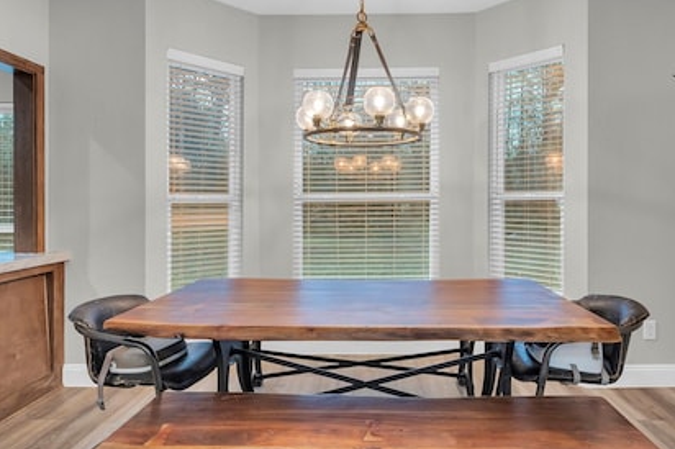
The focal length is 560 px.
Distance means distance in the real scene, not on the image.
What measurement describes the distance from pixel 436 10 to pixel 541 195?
164 centimetres

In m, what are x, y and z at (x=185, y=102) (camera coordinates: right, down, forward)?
(-1.10, -0.90, 4.07)

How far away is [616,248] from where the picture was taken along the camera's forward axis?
142 inches

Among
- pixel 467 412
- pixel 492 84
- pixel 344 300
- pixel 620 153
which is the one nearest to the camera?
pixel 467 412

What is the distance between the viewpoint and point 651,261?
11.8ft

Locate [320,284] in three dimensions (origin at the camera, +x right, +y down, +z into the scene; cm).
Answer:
(-9, 31, 296)

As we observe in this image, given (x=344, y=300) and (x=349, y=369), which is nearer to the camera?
(x=344, y=300)

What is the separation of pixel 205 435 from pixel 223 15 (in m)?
3.27

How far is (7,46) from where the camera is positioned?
3.39 m

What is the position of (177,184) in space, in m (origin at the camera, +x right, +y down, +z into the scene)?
(-1.15, -0.30, 4.06)

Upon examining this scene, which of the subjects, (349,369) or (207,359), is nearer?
(207,359)

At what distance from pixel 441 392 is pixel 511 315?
150 cm

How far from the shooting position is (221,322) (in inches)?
85.6

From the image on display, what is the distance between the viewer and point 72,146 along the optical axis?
3767 mm

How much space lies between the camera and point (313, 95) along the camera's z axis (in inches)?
102

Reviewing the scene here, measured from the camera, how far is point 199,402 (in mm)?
2125

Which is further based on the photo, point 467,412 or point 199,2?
point 199,2

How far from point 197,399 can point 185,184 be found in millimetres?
2241

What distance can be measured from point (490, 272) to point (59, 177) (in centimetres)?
313

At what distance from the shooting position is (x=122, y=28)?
3722 millimetres

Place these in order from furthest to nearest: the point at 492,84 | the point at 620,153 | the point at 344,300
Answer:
1. the point at 492,84
2. the point at 620,153
3. the point at 344,300

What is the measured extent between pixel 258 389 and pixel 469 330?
6.57 feet

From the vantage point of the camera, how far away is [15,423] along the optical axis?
3.26 meters
